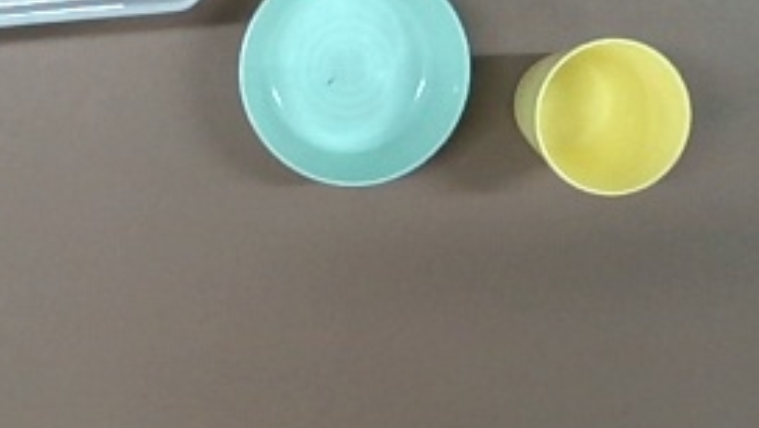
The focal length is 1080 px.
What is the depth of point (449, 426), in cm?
62.9
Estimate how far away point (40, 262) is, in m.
0.614
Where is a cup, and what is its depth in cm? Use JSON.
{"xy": [604, 109], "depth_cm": 58.3}
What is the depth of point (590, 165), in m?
0.568
